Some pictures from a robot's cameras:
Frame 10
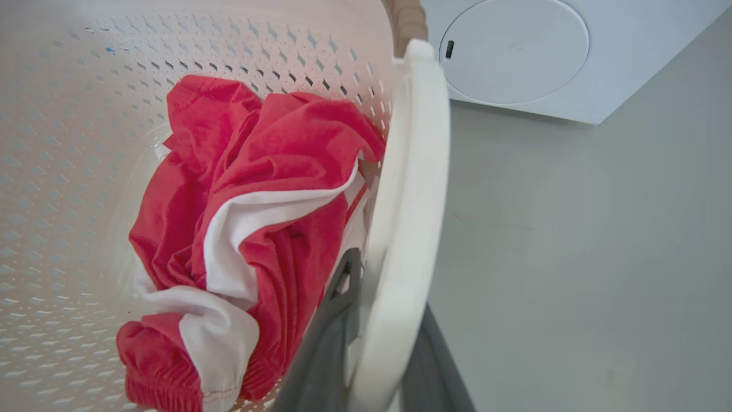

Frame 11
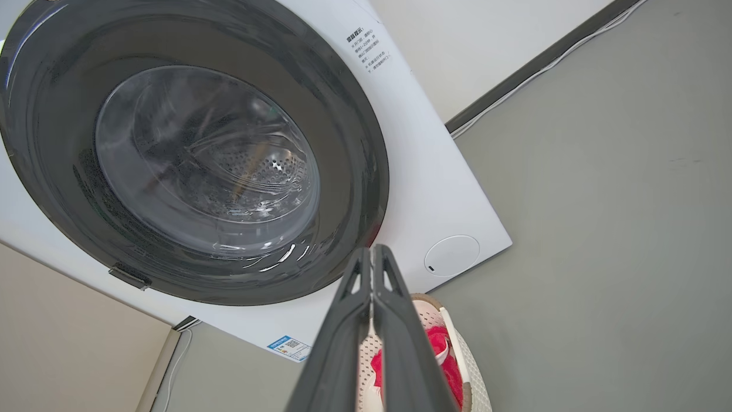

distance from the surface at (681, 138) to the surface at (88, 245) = 1.037 m
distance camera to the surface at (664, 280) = 0.382 m
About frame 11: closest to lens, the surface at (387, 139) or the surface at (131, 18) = the surface at (131, 18)
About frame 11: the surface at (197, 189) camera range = 0.497 m
